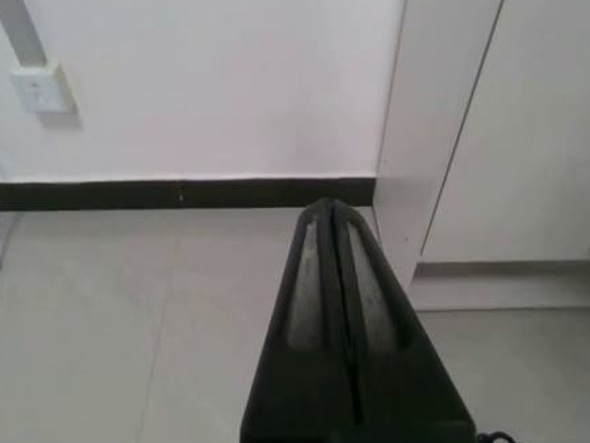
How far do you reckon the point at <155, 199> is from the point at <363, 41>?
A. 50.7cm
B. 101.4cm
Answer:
A
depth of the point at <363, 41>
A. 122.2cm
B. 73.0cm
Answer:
B
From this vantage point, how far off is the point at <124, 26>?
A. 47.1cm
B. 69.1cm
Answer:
B
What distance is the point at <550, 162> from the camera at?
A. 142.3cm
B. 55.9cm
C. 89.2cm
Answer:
B
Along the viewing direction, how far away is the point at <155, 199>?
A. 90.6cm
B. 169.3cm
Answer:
A
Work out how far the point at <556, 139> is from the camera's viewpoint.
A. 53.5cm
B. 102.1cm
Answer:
A
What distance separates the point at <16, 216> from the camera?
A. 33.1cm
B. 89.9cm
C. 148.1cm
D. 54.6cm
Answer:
B
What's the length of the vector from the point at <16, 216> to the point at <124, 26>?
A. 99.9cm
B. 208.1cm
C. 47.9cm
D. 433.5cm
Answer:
C
